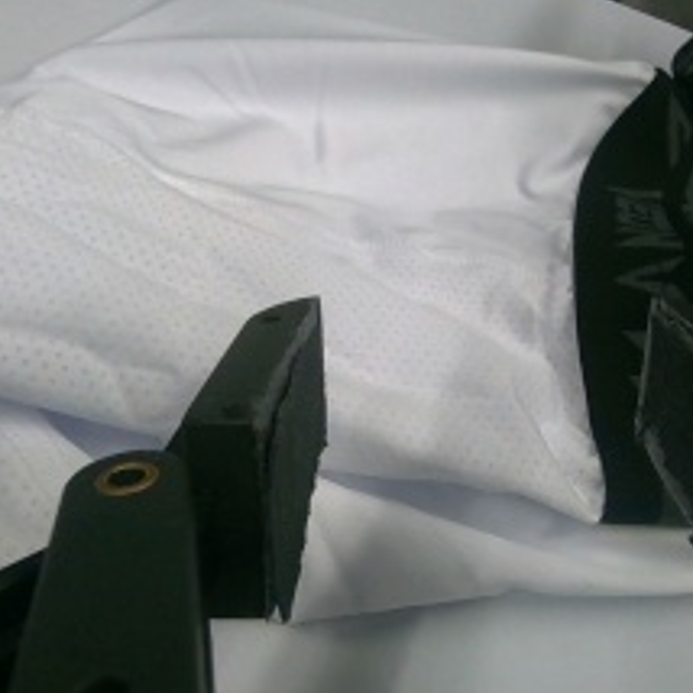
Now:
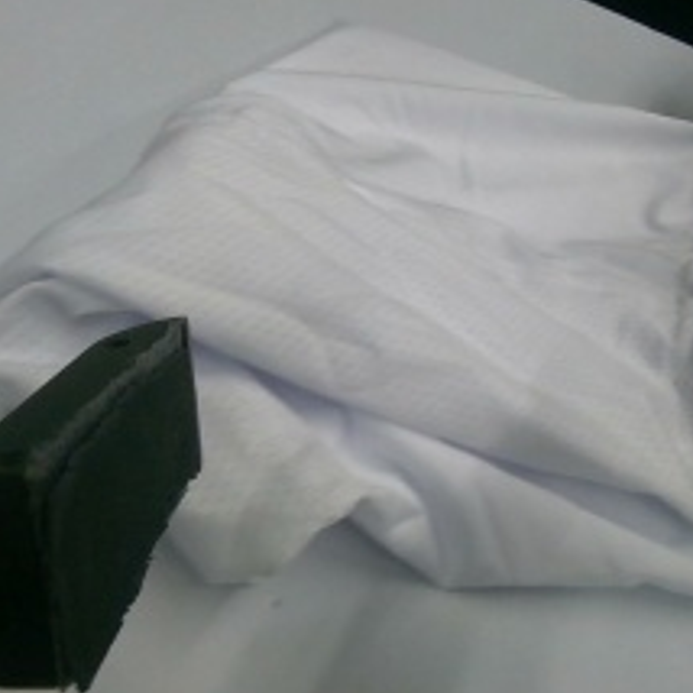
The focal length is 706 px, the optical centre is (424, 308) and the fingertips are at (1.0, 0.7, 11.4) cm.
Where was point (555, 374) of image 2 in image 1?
[406, 365]
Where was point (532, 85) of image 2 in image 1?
[405, 36]
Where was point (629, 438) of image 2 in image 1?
[490, 431]
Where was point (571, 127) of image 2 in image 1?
[448, 76]
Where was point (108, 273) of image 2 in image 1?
out of view
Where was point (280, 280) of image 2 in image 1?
[58, 302]
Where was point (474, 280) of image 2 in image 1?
[312, 270]
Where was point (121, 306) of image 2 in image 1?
out of view
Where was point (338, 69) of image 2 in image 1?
[167, 32]
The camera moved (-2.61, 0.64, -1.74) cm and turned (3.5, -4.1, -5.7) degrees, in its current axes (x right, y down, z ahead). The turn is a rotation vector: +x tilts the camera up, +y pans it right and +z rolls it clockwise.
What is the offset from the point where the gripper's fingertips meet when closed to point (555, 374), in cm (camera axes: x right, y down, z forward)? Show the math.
In image 1: (406, 365)
Lens distortion: small
Without the rotation = (406, 365) rotated by (-3.5, 4.1, 5.7) degrees = (449, 409)
Parallax in x = 449 − 555 = -106 px
Pixels from centre = 449 − 424 = 25 px
Depth = (focal length × move right − pixels from centre × move ahead) ÷ parallax = (706 × (-2.61) − 25 × (-1.74)) ÷ (-106) = (-1842.66 − (-43.5)) ÷ (-106) = -1799.16 ÷ (-106) = 17.0 cm
Right of the camera = (x − centre x) × depth ÷ focal length = (555 − 424) × 17.0 ÷ 706 = 3.2 cm
Down from the camera = (y − centre y) × depth ÷ focal length = (374 − 308) × 17.0 ÷ 706 = 1.6 cm
Offset = (right, down, depth) − fingertips = (3.2, 1.6, 17.0) − (1.0, 0.7, 11.4) = (2.2, 0.9, 5.6) cm
Would closing now pinch that exact spot? no
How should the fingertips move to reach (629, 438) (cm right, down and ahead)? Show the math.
In image 1: (490, 431)
Lens distortion: small
Without the rotation = (490, 431) rotated by (-3.5, 4.1, 5.7) degrees = (527, 486)
Parallax in x = 527 − 629 = -102 px
Pixels from centre = 527 − 424 = 103 px
Depth = (focal length × move right − pixels from centre × move ahead) ÷ parallax = (706 × (-2.61) − 103 × (-1.74)) ÷ (-102) = (-1842.66 − (-179.22)) ÷ (-102) = -1663.44 ÷ (-102) = 16.3 cm
Right of the camera = (x − centre x) × depth ÷ focal length = (629 − 424) × 16.3 ÷ 706 = 4.7 cm
Down from the camera = (y − centre y) × depth ÷ focal length = (438 − 308) × 16.3 ÷ 706 = 3.0 cm
Offset = (right, down, depth) − fingertips = (4.7, 3.0, 16.3) − (1.0, 0.7, 11.4) = (3.7, 2.3, 4.9) cm
Would closing now pinch that exact spot? no
